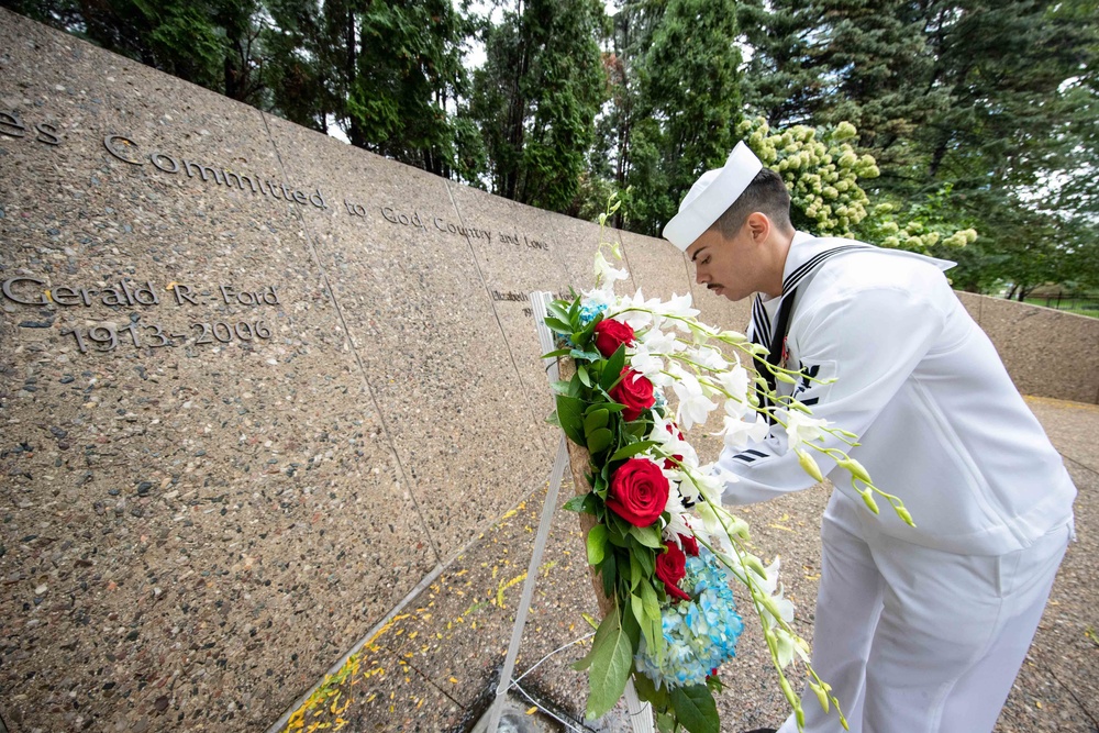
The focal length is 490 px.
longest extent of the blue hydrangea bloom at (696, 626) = 17.5 cm
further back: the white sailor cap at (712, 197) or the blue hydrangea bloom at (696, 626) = the white sailor cap
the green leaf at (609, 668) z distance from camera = 64.4 cm
